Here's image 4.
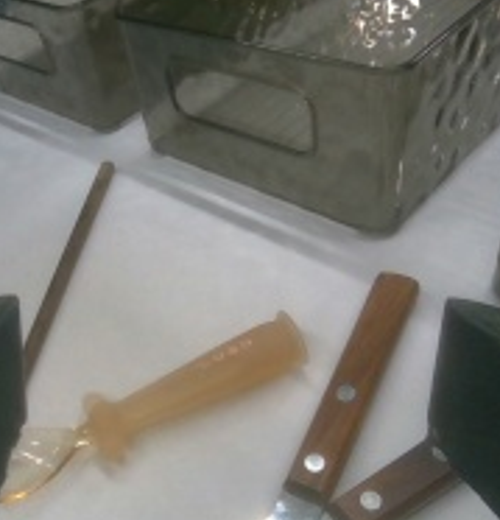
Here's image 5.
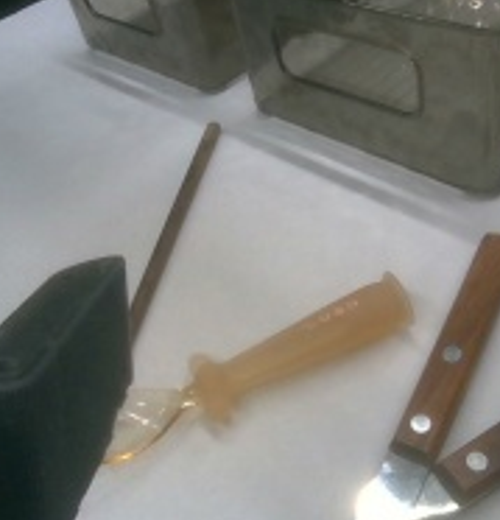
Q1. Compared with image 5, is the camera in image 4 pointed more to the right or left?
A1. right

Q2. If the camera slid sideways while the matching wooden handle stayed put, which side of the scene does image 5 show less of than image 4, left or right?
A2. right

